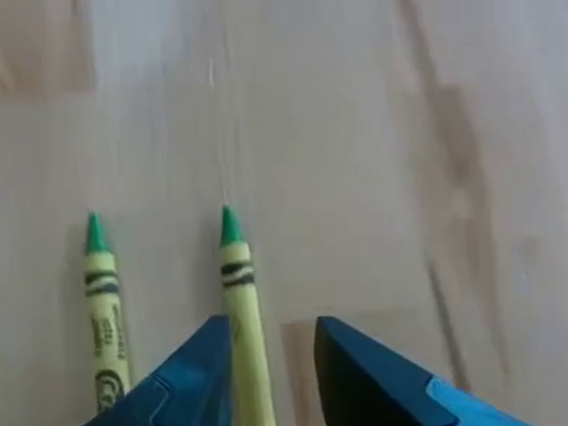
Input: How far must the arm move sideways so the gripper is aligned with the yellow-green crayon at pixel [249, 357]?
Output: Approximately 0.008 metres to the left.
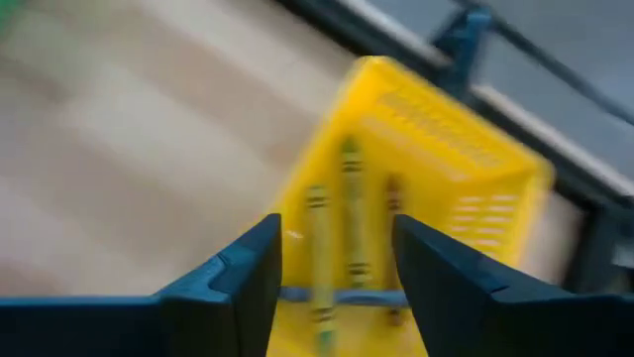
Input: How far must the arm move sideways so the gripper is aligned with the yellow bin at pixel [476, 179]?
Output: Approximately 0.088 metres to the right.
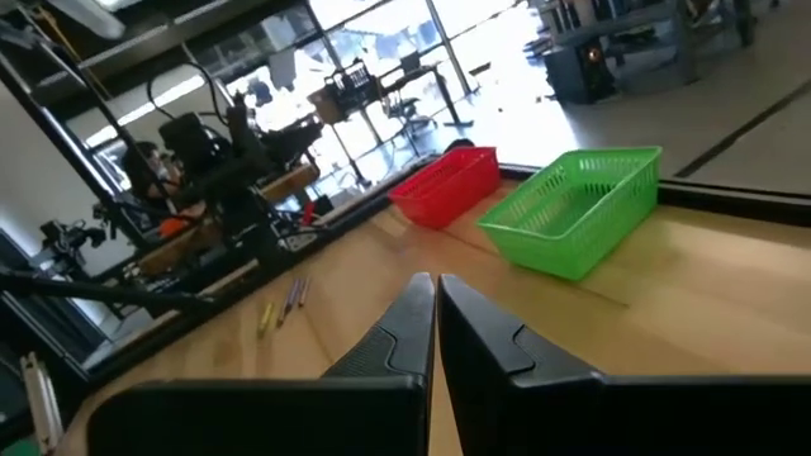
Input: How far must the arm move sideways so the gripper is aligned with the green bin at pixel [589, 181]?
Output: Approximately 0.192 metres to the right.
